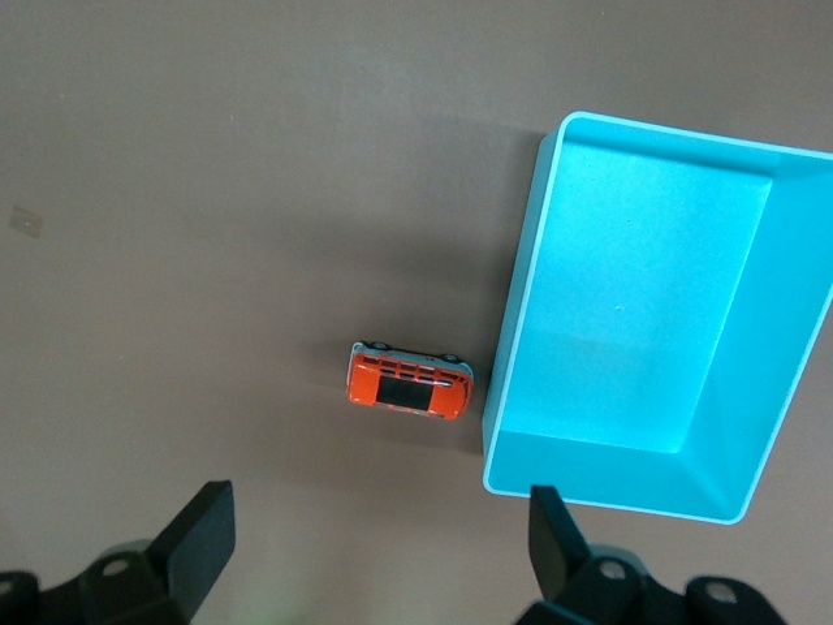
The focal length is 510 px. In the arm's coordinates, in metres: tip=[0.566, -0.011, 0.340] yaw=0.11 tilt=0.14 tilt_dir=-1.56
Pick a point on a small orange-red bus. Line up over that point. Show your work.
Small orange-red bus: pixel (409, 383)
Spot straight below the gripper: (409, 287)
Offset right in the image ≈ -0.001 m
Offset up in the image ≈ -0.080 m
Image right, in the arm's axes = (cos(yaw), sin(yaw)) = (cos(0.11), sin(0.11)) = (0.994, 0.110)
Image up, in the arm's axes = (-sin(yaw), cos(yaw)) = (-0.110, 0.994)
Move = offset right × image right + offset up × image up = -0.001 × (0.994, 0.110) + (-0.080) × (-0.110, 0.994) = (0.008, -0.080) m
Goal = tip + move = (0.566, -0.011) + (0.008, -0.080) = (0.574, -0.091) m
Distance to move = √(0.008² + (-0.080)²) = 0.080 m
Already lined up (within 0.02 m)? 0.080 ≥ 0.02, so no
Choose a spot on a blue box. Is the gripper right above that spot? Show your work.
Blue box: pixel (517, 313)
Spot straight below the gripper: (409, 287)
Offset right in the image ≈ 0.086 m
Offset up in the image ≈ 0.001 m
Image right, in the arm's axes = (cos(yaw), sin(yaw)) = (cos(0.11), sin(0.11)) = (0.994, 0.110)
Image up, in the arm's axes = (-sin(yaw), cos(yaw)) = (-0.110, 0.994)
Move = offset right × image right + offset up × image up = 0.086 × (0.994, 0.110) + 0.001 × (-0.110, 0.994) = (0.085, 0.010) m
Goal = tip + move = (0.566, -0.011) + (0.085, 0.010) = (0.651, -0.001) m
Distance to move = √(0.085² + 0.010²) = 0.086 m
Lined up (within 0.02 m)? 0.086 ≥ 0.02, so no
